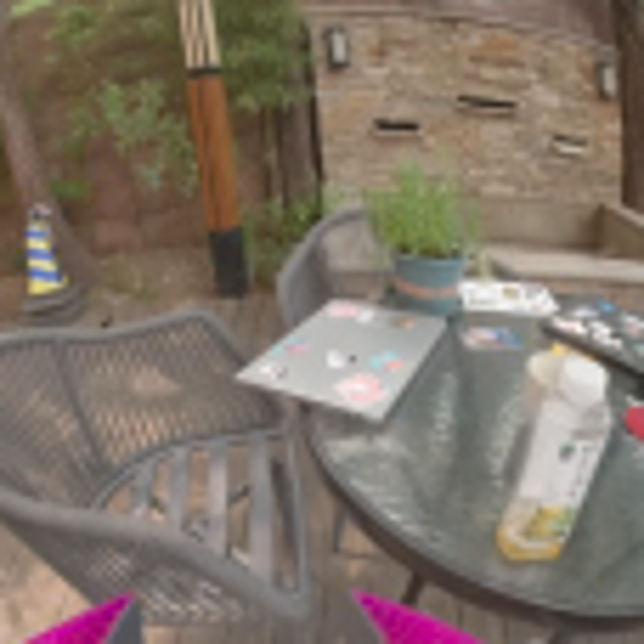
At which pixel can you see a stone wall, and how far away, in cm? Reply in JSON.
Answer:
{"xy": [460, 70], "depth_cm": 311.0}

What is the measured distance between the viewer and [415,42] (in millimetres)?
3039

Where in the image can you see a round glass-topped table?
[460,499]

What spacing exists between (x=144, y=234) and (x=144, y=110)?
51.06 inches

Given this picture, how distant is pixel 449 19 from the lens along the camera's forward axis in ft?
9.689

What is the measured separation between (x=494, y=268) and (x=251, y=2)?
7.451ft

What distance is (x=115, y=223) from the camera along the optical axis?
341.2 cm

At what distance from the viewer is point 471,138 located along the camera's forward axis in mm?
3321

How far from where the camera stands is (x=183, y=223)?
3.439m

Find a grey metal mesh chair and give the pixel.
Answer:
[149,466]

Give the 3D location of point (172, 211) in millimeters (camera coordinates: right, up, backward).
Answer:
(-1044, 822, -3392)

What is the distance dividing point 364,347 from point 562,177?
3422mm

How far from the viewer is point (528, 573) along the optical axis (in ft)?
1.274

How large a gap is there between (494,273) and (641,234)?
8.375 ft

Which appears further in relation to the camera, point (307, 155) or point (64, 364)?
point (307, 155)

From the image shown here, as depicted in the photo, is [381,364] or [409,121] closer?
[381,364]

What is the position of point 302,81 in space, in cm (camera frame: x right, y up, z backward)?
(-7.4, 162.9, -304.3)

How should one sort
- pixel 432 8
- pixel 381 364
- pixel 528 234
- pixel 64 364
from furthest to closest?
pixel 528 234, pixel 432 8, pixel 64 364, pixel 381 364

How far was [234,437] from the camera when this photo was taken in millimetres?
1014

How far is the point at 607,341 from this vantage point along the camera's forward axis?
0.781 m
